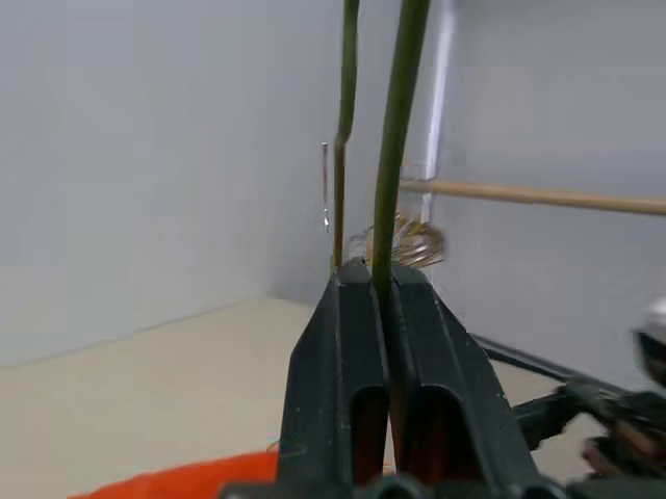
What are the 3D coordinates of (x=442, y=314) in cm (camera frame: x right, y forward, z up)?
(1.9, 7.1, -1.1)

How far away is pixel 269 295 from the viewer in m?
0.89

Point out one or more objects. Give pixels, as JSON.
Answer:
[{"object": "wire hanger", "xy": [395, 136]}]

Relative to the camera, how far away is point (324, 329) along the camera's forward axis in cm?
7.0

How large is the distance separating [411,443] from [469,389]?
0.55 inches

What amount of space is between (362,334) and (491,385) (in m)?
0.02

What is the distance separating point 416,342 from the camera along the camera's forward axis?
0.216 ft

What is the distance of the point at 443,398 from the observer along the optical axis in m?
0.06

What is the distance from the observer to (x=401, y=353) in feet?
0.22

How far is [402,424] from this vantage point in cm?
6.6

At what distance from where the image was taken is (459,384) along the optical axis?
2.41 inches

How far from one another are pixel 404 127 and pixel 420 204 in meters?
0.78

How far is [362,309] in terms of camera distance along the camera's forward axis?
0.07 metres

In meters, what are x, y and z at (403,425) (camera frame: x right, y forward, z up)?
(0.011, 0.066, -0.028)
